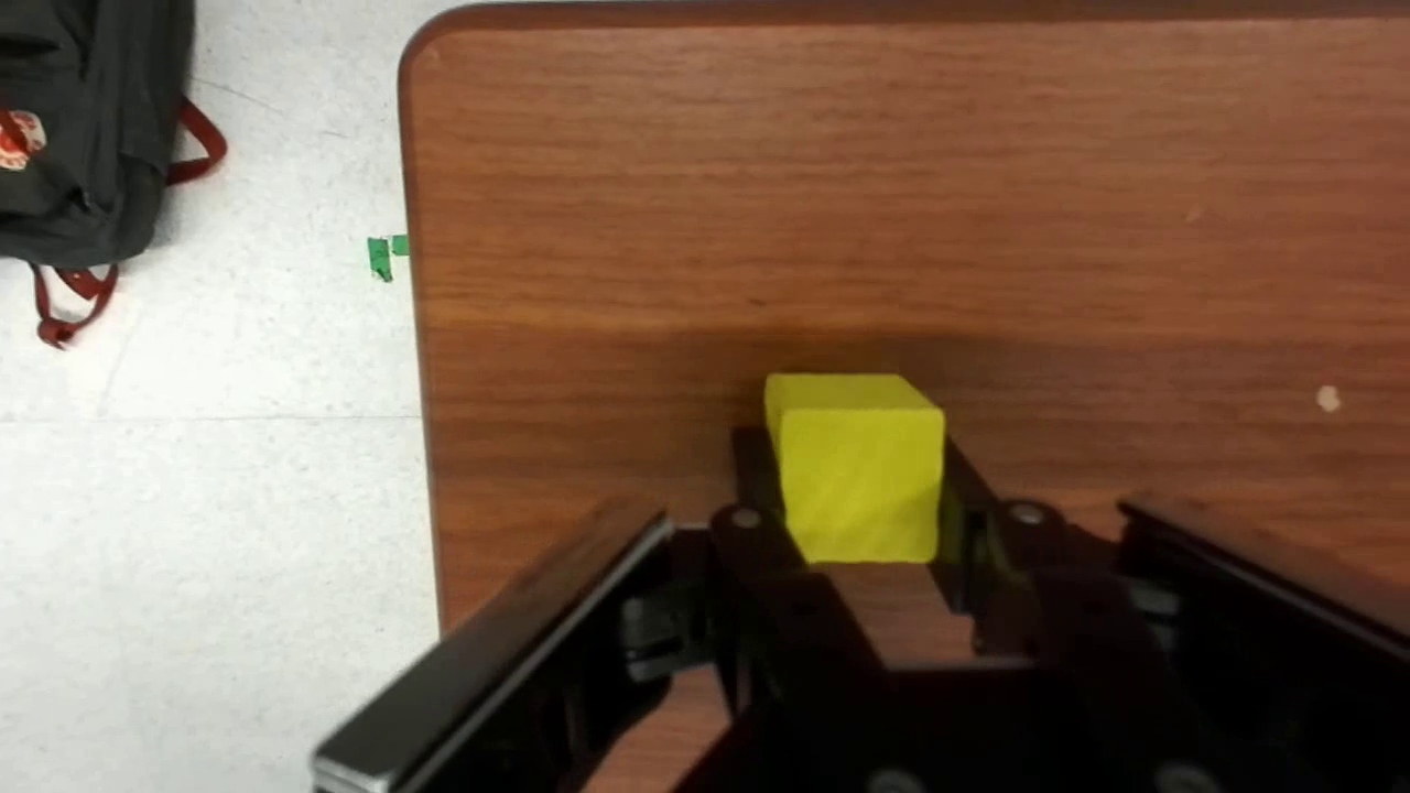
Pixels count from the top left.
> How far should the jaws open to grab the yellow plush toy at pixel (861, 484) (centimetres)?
Something like 2.9 centimetres.
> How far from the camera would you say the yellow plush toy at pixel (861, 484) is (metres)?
It's about 0.143 metres away.
